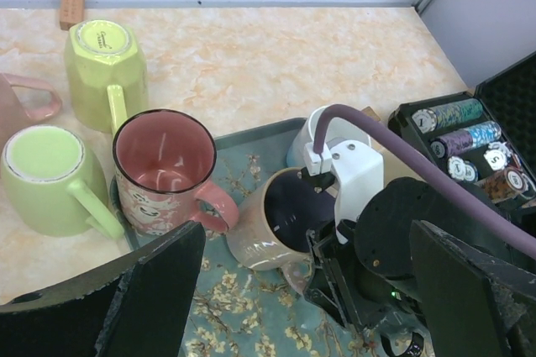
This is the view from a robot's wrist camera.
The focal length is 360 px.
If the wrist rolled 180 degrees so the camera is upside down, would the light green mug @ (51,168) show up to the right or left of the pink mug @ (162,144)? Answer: right
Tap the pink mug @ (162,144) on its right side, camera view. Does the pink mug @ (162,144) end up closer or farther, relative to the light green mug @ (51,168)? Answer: closer
